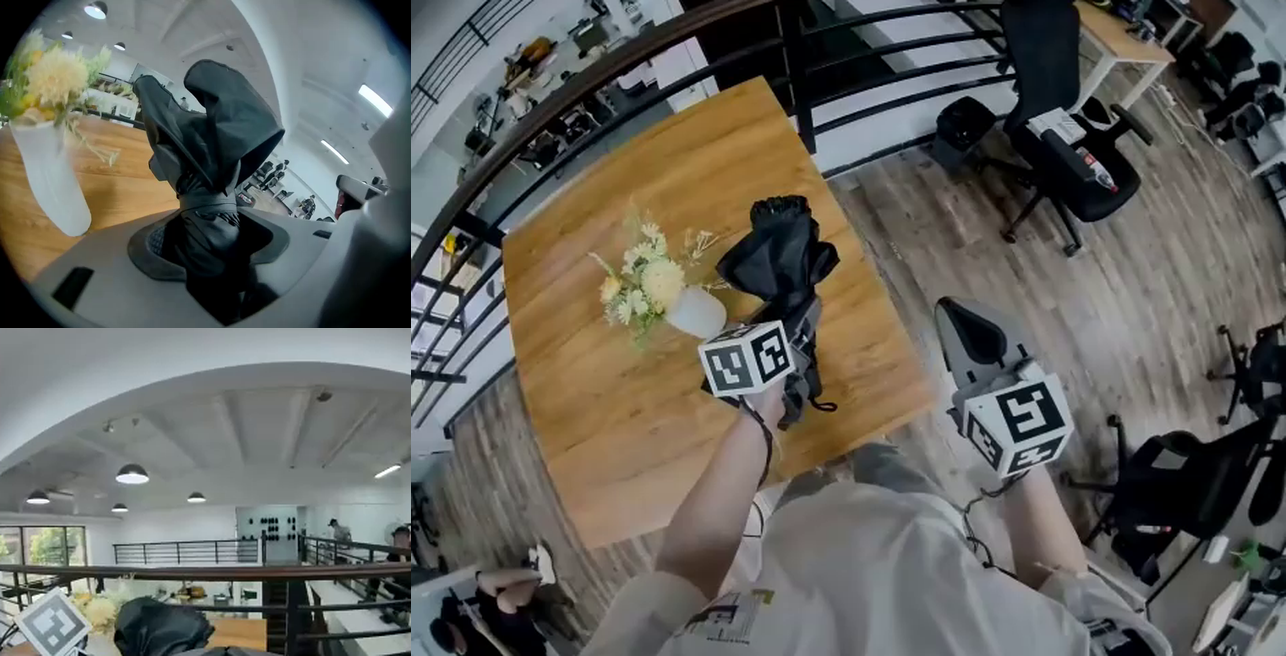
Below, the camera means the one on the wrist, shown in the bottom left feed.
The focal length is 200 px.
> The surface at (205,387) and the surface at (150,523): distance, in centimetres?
From the surface at (205,387) to the surface at (150,523) it is 665.3 cm.
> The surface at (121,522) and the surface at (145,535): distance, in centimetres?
From the surface at (121,522) to the surface at (145,535) it is 115.1 cm.
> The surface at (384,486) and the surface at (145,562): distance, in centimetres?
From the surface at (384,486) to the surface at (145,562) it is 900.5 cm.
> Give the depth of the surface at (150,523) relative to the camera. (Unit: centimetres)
The distance between the lens and the surface at (150,523) is 746.6 cm.
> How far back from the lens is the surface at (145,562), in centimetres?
In camera coordinates, the surface at (145,562) has a depth of 723.7 cm.
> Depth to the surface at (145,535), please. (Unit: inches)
Looking through the camera, the surface at (145,535) is about 293.0 in away.
